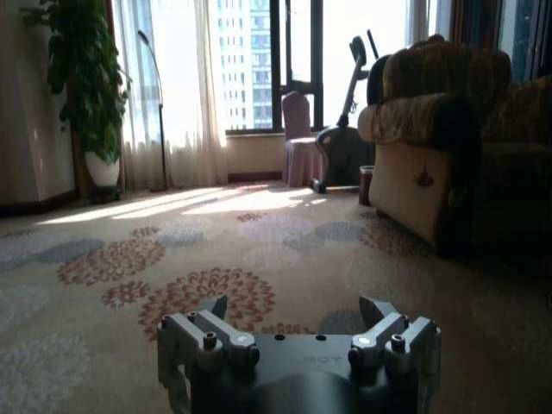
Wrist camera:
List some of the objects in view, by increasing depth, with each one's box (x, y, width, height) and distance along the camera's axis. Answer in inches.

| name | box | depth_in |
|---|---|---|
| brown upholstered armchair | [359, 37, 193, 216] | 56.8 |
| red trash bin | [359, 166, 14, 40] | 97.9 |
| green potted plant | [21, 0, 108, 187] | 105.5 |
| white plant pot | [85, 152, 34, 35] | 114.6 |
| exercise bike | [312, 30, 67, 163] | 123.8 |
| pink covered chair | [282, 91, 41, 96] | 134.5 |
| white sheer curtain | [113, 0, 114, 189] | 135.2 |

